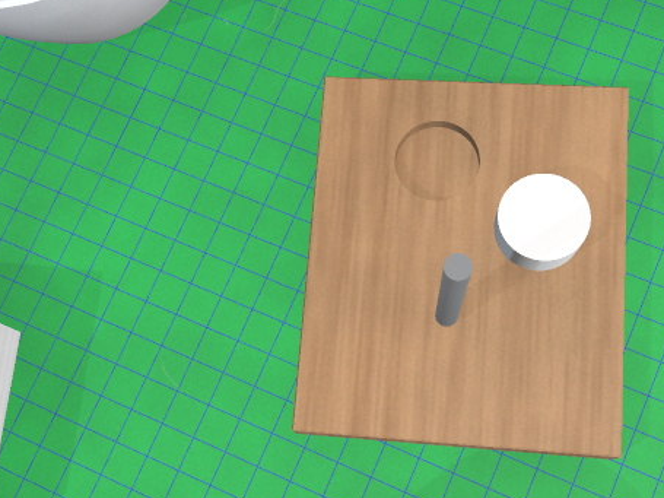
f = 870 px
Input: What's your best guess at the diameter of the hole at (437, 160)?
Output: 2.4 centimeters
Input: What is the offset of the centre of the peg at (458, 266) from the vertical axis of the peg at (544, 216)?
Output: 3.5 centimeters
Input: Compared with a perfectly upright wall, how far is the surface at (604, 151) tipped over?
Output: 90°
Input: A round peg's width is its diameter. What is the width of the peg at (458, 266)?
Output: 0.6 centimeters
